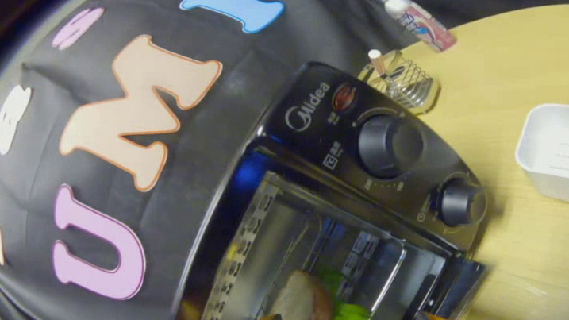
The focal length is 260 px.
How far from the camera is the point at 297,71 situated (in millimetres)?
120

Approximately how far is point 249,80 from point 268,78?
48mm

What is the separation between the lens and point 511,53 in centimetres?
24.4

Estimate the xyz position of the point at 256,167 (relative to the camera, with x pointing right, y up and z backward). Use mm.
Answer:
(-13, -4, -117)

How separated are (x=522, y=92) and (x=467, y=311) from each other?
11.08 inches

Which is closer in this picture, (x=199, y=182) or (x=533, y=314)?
(x=533, y=314)

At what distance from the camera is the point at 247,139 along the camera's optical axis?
4.59 inches

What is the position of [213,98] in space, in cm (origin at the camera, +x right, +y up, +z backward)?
(-17.4, 17.2, -59.0)

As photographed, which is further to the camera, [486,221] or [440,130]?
[440,130]

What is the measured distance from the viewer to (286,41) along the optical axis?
64.6 centimetres

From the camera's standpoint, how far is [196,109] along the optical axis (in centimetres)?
57.7

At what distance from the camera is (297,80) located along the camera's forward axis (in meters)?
0.117

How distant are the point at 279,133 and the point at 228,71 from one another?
1.856 ft

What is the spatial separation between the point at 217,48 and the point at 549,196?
0.706m

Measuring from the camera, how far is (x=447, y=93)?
0.330 meters

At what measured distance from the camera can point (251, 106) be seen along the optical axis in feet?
2.007

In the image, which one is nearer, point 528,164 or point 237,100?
point 528,164

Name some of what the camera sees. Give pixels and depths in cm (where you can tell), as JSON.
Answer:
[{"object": "small wire holder", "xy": [404, 79]}, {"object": "black toaster oven", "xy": [345, 134], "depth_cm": 11.8}, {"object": "table", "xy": [551, 293], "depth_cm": 7.6}, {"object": "tube", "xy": [415, 20]}]
